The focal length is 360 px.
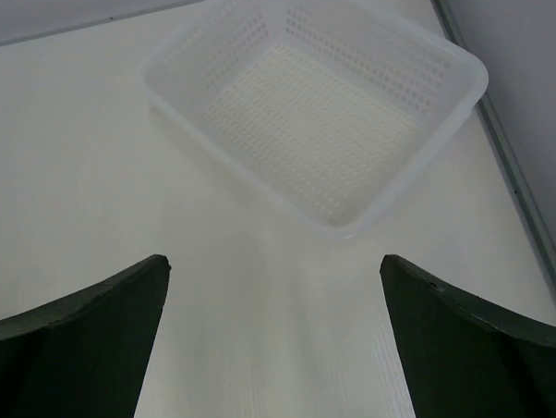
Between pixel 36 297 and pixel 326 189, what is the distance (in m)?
0.398

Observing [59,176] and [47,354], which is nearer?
[47,354]

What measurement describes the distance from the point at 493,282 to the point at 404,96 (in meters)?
0.250

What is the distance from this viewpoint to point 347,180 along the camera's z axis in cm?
45.9

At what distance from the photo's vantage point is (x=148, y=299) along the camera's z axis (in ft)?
0.415

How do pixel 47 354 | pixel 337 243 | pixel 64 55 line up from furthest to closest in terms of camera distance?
1. pixel 64 55
2. pixel 337 243
3. pixel 47 354

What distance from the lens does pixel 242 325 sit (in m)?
0.416

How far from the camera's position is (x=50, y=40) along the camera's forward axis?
638 millimetres

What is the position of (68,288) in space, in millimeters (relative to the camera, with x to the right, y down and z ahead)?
(-268, 103, 462)

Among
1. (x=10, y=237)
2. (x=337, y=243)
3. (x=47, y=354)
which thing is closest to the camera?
(x=47, y=354)

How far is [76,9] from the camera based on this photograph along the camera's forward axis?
63.3 centimetres

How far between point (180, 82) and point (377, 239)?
0.330 metres

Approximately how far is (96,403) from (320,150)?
0.421m

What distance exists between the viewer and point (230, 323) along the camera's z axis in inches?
16.49

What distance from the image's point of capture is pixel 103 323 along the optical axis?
0.311ft

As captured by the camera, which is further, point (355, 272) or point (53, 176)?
point (53, 176)

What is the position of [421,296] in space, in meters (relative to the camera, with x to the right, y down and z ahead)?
(0.044, 0.026, 0.108)

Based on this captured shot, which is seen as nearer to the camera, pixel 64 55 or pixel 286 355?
pixel 286 355

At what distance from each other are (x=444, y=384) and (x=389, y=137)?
0.416 metres

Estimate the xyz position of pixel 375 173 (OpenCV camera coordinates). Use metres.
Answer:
(0.123, -0.045, 0.457)

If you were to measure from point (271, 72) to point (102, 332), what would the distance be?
501mm

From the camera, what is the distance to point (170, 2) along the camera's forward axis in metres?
0.635

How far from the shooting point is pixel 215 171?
0.493m
